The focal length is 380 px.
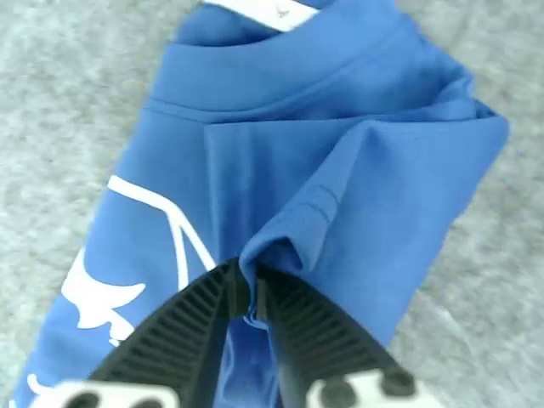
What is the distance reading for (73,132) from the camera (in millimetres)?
157

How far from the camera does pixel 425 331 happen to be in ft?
0.511

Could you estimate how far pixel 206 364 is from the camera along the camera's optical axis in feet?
0.293

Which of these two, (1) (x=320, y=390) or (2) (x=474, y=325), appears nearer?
(1) (x=320, y=390)

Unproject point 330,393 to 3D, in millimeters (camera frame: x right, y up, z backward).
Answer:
(11, -36, -74)

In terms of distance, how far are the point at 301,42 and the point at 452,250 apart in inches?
3.84

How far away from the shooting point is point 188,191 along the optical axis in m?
0.139

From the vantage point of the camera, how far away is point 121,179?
0.146 m

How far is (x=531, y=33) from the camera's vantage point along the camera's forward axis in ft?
0.460

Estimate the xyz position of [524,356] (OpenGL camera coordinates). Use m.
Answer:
(0.102, -0.061, -0.154)

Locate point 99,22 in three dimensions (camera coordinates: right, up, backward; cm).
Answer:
(-6.7, 7.2, -15.1)

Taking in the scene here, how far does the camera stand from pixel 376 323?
0.133 m

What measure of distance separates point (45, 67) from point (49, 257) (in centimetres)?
7.8

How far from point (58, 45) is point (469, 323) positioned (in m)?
0.198

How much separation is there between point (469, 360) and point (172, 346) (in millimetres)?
126

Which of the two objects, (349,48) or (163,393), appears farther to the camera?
(349,48)

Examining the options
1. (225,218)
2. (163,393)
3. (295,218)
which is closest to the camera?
(163,393)

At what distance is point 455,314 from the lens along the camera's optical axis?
0.154 metres

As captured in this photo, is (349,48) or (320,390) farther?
(349,48)

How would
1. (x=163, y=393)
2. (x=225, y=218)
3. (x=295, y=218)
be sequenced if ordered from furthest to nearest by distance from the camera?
(x=225, y=218), (x=295, y=218), (x=163, y=393)

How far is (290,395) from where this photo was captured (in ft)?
0.287

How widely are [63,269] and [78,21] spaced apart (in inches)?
3.98

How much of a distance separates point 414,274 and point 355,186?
3.7 cm
